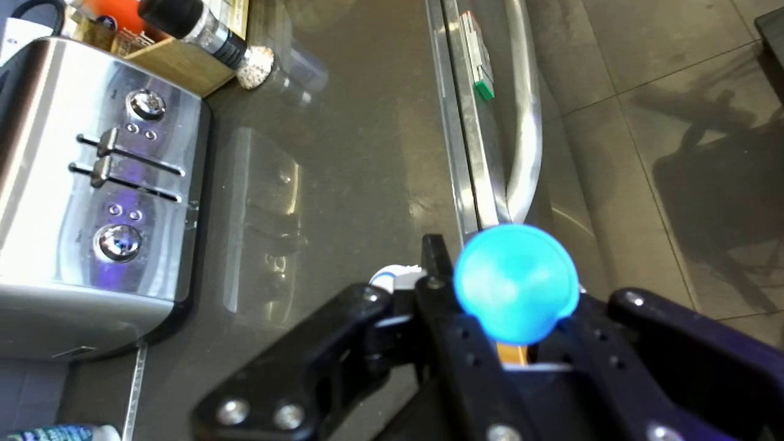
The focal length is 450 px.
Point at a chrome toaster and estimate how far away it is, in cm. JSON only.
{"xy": [105, 127], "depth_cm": 46.2}
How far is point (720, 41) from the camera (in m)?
1.11
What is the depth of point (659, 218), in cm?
105.9
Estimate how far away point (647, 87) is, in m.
1.17
